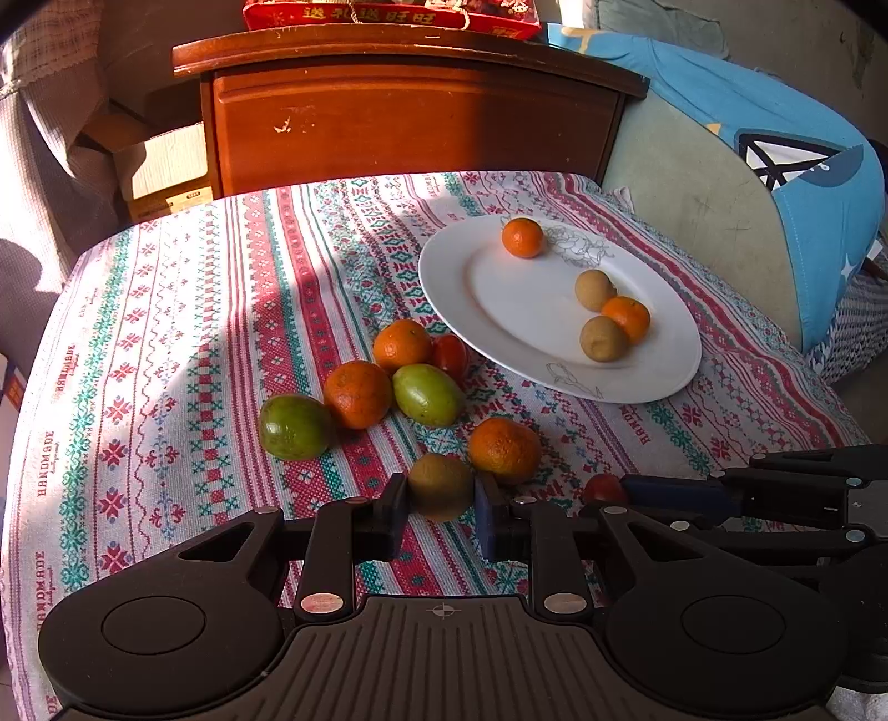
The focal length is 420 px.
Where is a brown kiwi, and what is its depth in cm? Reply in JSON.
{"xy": [440, 486], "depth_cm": 14.2}
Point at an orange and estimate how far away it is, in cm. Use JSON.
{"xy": [504, 450], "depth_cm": 16.6}
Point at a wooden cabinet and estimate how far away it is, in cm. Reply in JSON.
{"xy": [410, 116], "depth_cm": 33.5}
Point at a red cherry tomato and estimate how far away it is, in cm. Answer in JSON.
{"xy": [604, 488], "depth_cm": 16.7}
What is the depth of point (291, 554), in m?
0.091
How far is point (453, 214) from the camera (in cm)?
34.8
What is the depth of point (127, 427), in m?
0.170
